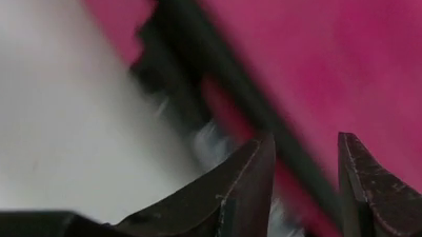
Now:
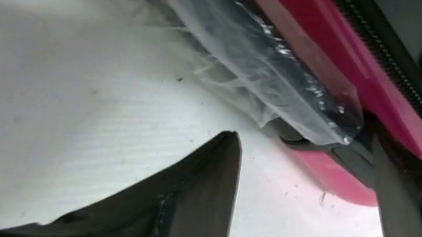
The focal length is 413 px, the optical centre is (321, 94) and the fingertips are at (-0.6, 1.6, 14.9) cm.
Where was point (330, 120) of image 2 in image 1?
[289, 231]
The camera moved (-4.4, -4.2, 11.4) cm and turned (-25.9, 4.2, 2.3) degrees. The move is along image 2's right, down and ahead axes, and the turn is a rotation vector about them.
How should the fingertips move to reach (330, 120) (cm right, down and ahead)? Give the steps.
Same point in image 1: (289, 231)
Lens distortion: small
Without the rotation = (289, 231) rotated by (25.9, -4.2, -2.3) degrees = (262, 41)
Disparity in y = 41 - 120 = -79 px
Pixels from centre = 41 - 94 = -53 px
Depth = (focal length * move down - pixels from centre * move ahead) / disparity = (413 * (-4.2) - (-53) * 11.4) / (-79) = (-1734.6 - (-604.2)) / (-79) = -1130.4 / (-79) = 14.3 cm
Right of the camera = (x - centre x) * depth / focal length = (330 - 321) * 14.3 / 413 = 0.3 cm
Down from the camera = (y - centre y) * depth / focal length = (120 - 94) * 14.3 / 413 = 0.9 cm
Offset = (right, down, depth) - fingertips = (0.3, 0.9, 14.3) - (-0.6, 1.6, 14.9) = (0.9, -0.7, -0.6) cm
Between the fingers? yes
